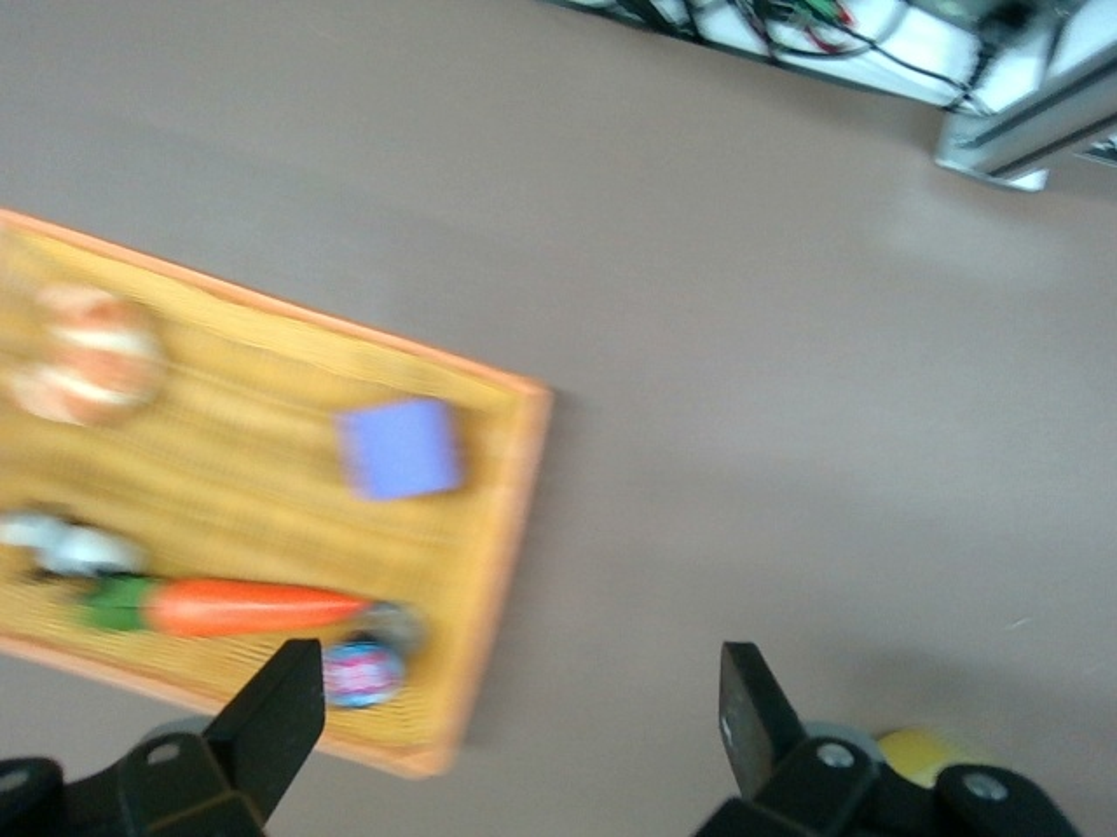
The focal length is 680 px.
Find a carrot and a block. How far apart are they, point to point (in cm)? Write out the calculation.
Carrot: pixel (245, 605), depth ~ 49.0 cm
Block: pixel (398, 449), depth ~ 44.8 cm
Gap in the image plane ~ 16.9 cm
Depth gap = 49.0 - 44.8 = 4.2 cm
Distance = sqrt(gap in the image plane**2 + depth gap**2) = sqrt(16.9**2 + 4.2**2) = 17.4 cm
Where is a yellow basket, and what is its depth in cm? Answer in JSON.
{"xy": [424, 611], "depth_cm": 51.7}
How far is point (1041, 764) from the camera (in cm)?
54.9
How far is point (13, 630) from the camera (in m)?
0.462
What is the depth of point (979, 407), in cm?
53.3
